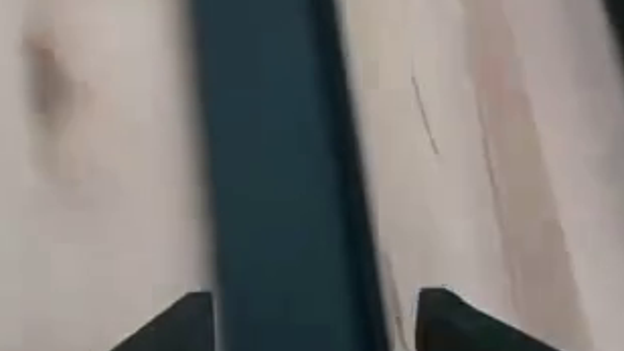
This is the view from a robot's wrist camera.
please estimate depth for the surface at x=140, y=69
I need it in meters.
0.199 m

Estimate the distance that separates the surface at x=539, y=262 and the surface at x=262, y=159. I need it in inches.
4.1 in

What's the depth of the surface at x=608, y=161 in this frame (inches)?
10.2 in

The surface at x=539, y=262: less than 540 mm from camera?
yes

